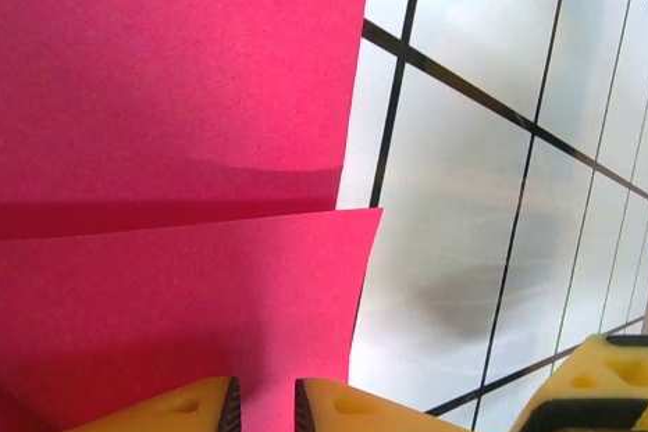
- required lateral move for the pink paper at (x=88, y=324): left
